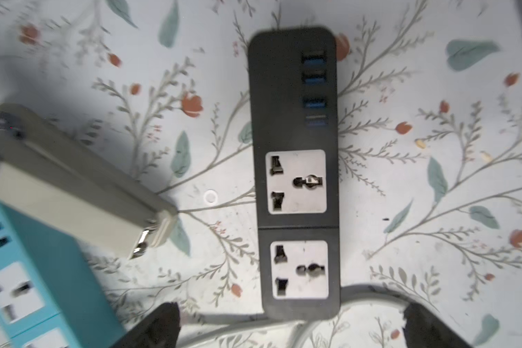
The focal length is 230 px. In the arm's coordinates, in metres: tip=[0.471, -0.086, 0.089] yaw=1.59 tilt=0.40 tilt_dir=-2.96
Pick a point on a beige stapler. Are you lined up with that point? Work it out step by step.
Beige stapler: pixel (72, 181)
Going straight down, the gripper lands at: (300, 269)
Offset right in the picture ≈ -0.138 m
Offset up in the picture ≈ 0.049 m
Picture right, in the arm's axes = (cos(yaw), sin(yaw)) = (cos(1.59), sin(1.59)) = (-0.019, 1.000)
Picture up, in the arm's axes = (-sin(yaw), cos(yaw)) = (-1.000, -0.019)
Move = offset right × picture right + offset up × picture up = -0.138 × (-0.019, 1.000) + 0.049 × (-1.000, -0.019) = (-0.046, -0.139) m
Goal = tip + move = (0.471, -0.086) + (-0.046, -0.139) = (0.425, -0.225) m
Distance to move = √((-0.046)² + (-0.139)²) = 0.146 m
Lined up (within 0.02 m)? 0.146 ≥ 0.02, so no
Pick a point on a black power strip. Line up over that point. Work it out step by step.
Black power strip: pixel (296, 174)
Going straight down, the gripper lands at: (300, 269)
Offset right in the picture ≈ -0.003 m
Offset up in the picture ≈ 0.054 m
Picture right, in the arm's axes = (cos(yaw), sin(yaw)) = (cos(1.59), sin(1.59)) = (-0.019, 1.000)
Picture up, in the arm's axes = (-sin(yaw), cos(yaw)) = (-1.000, -0.019)
Move = offset right × picture right + offset up × picture up = -0.003 × (-0.019, 1.000) + 0.054 × (-1.000, -0.019) = (-0.054, -0.004) m
Goal = tip + move = (0.471, -0.086) + (-0.054, -0.004) = (0.417, -0.090) m
Distance to move = √((-0.054)² + (-0.004)²) = 0.054 m
Lined up before moving (within 0.02 m)? 0.054 ≥ 0.02, so no
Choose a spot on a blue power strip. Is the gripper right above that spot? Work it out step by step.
Blue power strip: pixel (31, 276)
Going straight down, the gripper lands at: (300, 269)
Offset right in the picture ≈ -0.179 m
Offset up in the picture ≈ -0.012 m
Picture right, in the arm's axes = (cos(yaw), sin(yaw)) = (cos(1.59), sin(1.59)) = (-0.019, 1.000)
Picture up, in the arm's axes = (-sin(yaw), cos(yaw)) = (-1.000, -0.019)
Move = offset right × picture right + offset up × picture up = -0.179 × (-0.019, 1.000) + (-0.012) × (-1.000, -0.019) = (0.015, -0.179) m
Goal = tip + move = (0.471, -0.086) + (0.015, -0.179) = (0.486, -0.265) m
Distance to move = √(0.015² + (-0.179)²) = 0.180 m
Lined up (within 0.02 m)? 0.180 ≥ 0.02, so no
